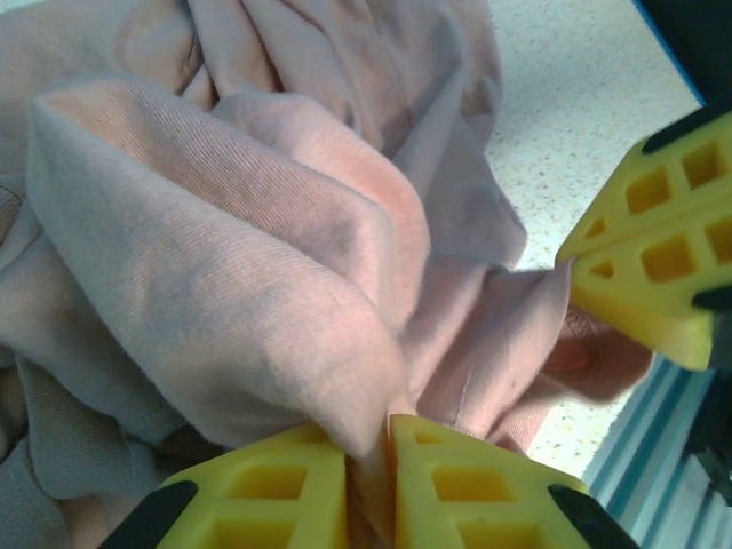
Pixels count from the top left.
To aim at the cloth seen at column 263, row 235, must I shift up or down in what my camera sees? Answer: up
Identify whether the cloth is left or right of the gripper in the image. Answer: left
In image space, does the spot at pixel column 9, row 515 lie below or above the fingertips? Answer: below
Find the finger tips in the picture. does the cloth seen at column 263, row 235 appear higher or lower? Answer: higher
